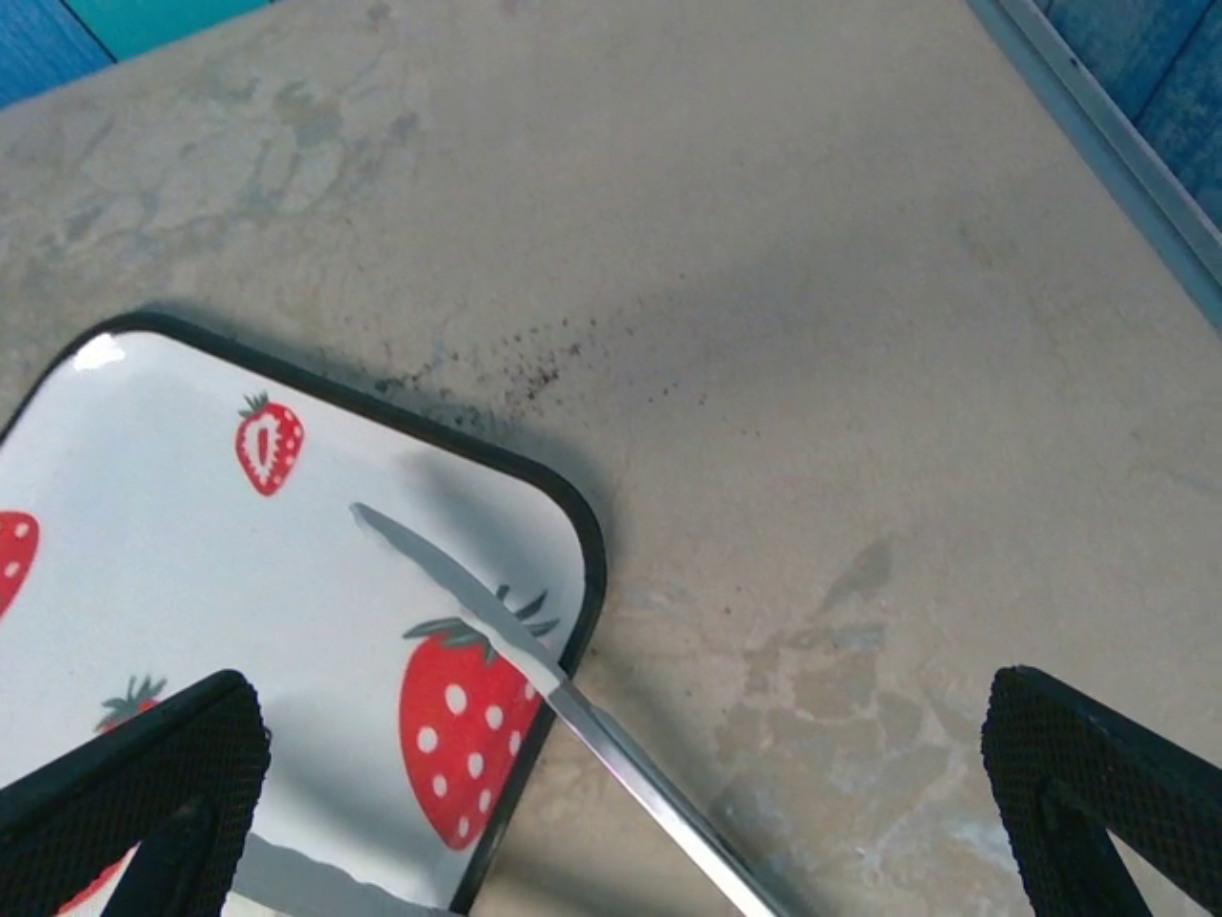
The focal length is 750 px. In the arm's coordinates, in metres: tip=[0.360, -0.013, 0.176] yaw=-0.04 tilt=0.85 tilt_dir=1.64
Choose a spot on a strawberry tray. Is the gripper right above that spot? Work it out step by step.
Strawberry tray: at (184, 472)
Going straight down, the gripper lands at: (687, 724)
Error right in the image ~ -0.205 m
Error up in the image ~ 0.098 m
Image right, in the arm's axes = (cos(yaw), sin(yaw)) = (cos(-0.04), sin(-0.04)) = (0.999, -0.040)
Image up, in the arm's axes = (-sin(yaw), cos(yaw)) = (0.040, 0.999)
Move = error right * image right + error up * image up = -0.205 * (0.999, -0.040) + 0.098 * (0.040, 0.999) = (-0.201, 0.106) m
Target = tip + move = (0.360, -0.013) + (-0.201, 0.106) = (0.159, 0.093) m
Distance to move = sqrt((-0.201)**2 + 0.106**2) = 0.227 m
Lined up (within 0.02 m)? 0.227 >= 0.02, so no
